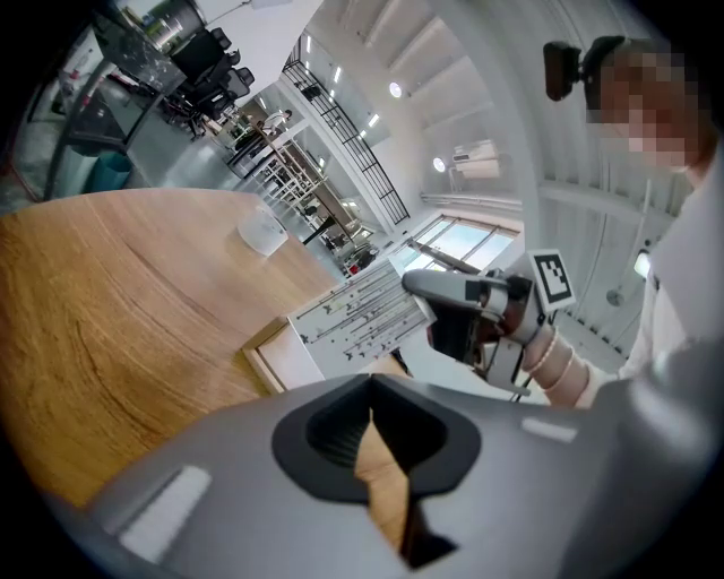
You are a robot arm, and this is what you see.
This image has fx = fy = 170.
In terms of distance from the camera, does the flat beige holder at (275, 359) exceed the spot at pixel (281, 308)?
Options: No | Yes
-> No
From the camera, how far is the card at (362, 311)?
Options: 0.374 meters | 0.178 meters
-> 0.178 meters
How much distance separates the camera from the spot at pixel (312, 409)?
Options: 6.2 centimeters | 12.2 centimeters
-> 6.2 centimeters
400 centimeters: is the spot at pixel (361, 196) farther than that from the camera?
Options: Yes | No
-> Yes
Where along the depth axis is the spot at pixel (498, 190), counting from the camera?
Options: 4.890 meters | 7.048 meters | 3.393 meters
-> 3.393 meters
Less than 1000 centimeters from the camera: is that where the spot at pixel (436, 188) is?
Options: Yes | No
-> Yes
